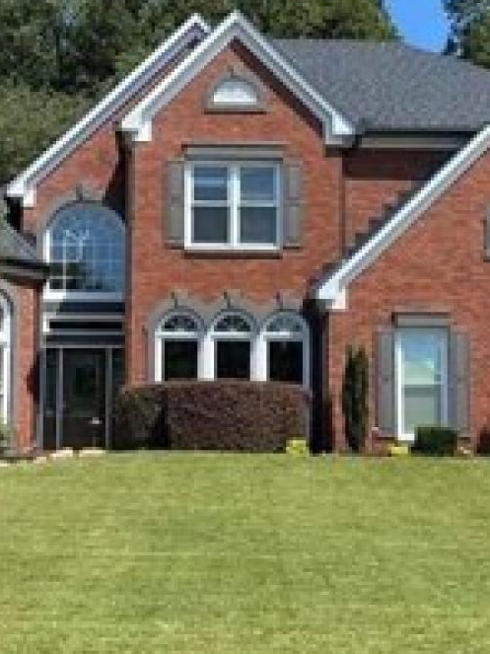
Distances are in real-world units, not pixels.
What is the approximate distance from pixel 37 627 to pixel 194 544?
3842 mm

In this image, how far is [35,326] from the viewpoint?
28996 mm

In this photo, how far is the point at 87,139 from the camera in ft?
98.8

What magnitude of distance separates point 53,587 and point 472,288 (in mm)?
16395

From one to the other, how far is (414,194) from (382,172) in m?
2.48

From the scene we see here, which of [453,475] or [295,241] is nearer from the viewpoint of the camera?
[453,475]

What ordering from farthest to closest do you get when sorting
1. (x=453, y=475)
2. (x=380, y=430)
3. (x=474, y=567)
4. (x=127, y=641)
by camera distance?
(x=380, y=430) > (x=453, y=475) > (x=474, y=567) > (x=127, y=641)

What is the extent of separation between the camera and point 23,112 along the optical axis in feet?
165

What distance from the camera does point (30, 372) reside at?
2875 centimetres

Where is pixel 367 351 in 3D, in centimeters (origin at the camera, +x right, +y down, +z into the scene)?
(217, 44, 2622)

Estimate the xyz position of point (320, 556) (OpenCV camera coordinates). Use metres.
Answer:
(0.67, 2.03, 12.99)

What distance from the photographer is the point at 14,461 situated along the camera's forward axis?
78.2ft

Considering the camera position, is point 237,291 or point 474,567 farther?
point 237,291

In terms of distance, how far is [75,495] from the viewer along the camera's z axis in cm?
1716

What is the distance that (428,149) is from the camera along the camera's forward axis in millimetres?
29435

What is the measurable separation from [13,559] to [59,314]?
17098 mm

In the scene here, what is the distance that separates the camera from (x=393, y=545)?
544 inches

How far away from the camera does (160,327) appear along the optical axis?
28.5 m

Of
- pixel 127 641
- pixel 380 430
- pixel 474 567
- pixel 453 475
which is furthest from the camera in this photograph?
pixel 380 430

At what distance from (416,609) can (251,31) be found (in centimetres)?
1997

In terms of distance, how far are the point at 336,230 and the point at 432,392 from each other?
435 cm

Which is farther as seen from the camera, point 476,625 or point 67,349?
point 67,349

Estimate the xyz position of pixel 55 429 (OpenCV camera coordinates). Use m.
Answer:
(-3.75, 2.03, 29.10)
